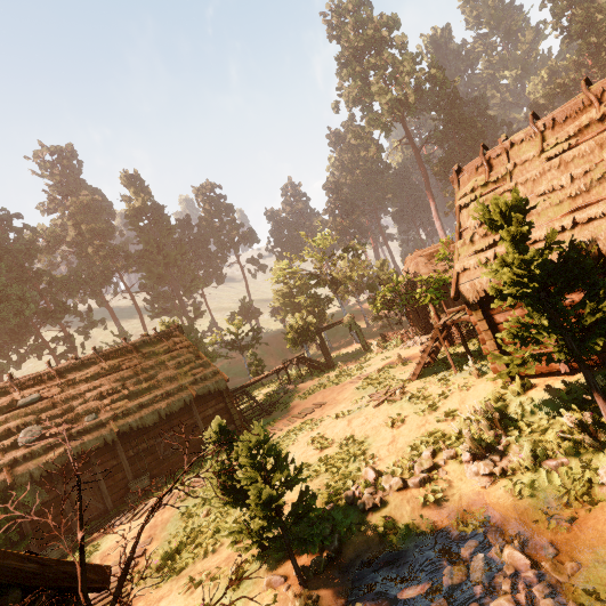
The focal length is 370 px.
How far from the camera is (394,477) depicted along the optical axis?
10.4 meters

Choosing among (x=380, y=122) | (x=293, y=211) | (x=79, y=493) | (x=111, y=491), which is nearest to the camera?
(x=79, y=493)

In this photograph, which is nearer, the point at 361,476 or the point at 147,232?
the point at 361,476

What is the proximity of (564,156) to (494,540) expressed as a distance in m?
11.0

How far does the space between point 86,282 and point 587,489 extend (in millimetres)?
57525

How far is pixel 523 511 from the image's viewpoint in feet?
26.6

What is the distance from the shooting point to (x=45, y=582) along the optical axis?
464cm

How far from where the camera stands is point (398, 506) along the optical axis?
9.62m

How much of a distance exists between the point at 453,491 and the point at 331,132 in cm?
7644

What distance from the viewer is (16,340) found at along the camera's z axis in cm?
4396

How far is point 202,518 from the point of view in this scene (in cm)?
1332

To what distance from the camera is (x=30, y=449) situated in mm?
17033

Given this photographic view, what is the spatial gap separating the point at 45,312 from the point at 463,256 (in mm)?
47545

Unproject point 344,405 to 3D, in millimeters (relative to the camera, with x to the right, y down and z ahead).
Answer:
(2143, 5150, 18457)

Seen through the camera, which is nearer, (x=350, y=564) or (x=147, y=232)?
(x=350, y=564)

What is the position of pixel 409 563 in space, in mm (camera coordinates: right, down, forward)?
(2440, 5892, 8299)

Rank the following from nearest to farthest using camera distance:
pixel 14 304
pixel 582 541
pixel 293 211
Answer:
pixel 582 541, pixel 14 304, pixel 293 211

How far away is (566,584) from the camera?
20.8ft

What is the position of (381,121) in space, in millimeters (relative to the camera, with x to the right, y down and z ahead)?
(12889, -29381, 57537)

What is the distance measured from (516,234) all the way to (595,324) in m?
4.32

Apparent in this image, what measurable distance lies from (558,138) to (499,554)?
12219mm

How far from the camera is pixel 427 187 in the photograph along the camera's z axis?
6386 cm

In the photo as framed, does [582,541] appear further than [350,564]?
No
